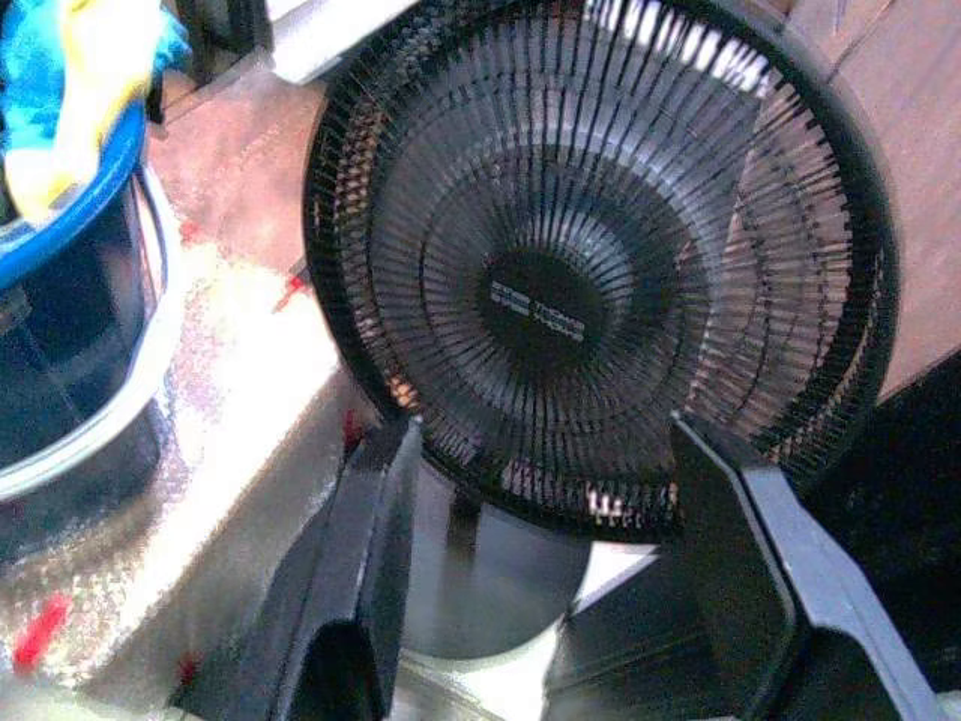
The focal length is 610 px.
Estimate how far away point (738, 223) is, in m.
0.280
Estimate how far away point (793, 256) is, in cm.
27.4
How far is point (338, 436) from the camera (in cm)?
67.7
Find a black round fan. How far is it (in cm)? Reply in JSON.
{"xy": [601, 256], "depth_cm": 31.8}
